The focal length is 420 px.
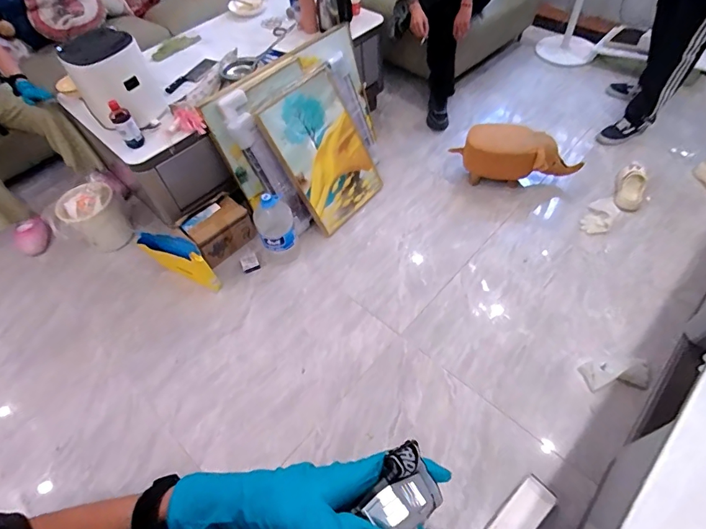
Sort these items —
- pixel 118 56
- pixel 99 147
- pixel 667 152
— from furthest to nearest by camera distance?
pixel 667 152, pixel 99 147, pixel 118 56

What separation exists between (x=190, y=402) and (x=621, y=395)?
5.034 ft

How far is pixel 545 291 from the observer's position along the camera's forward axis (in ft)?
5.55

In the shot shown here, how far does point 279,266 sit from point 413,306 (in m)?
0.59

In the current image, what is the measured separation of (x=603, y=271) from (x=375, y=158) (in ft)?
3.75

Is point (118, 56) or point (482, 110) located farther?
point (482, 110)

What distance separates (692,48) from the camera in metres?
1.80

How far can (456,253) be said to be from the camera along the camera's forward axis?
5.952 ft

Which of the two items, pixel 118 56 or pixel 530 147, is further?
pixel 530 147

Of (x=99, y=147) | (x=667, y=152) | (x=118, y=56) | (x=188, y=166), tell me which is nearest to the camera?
(x=118, y=56)

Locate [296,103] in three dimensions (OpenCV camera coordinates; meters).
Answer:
(-0.229, -0.655, 1.708)

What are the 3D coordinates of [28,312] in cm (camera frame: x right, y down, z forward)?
(-140.3, 20.7, 182.4)

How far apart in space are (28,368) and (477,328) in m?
1.75

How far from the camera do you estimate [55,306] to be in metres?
1.80

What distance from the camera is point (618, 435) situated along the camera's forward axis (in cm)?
137.8

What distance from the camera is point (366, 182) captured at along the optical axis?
1.97 meters

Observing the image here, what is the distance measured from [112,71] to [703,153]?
2749mm

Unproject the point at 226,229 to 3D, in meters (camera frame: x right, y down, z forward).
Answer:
(-0.530, -0.148, 1.765)

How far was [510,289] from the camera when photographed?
1.71m

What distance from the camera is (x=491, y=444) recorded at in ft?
4.44

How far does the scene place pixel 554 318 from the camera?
1.61m

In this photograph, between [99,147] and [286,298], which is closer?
[286,298]

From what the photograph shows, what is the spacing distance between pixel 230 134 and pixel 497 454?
57.78 inches
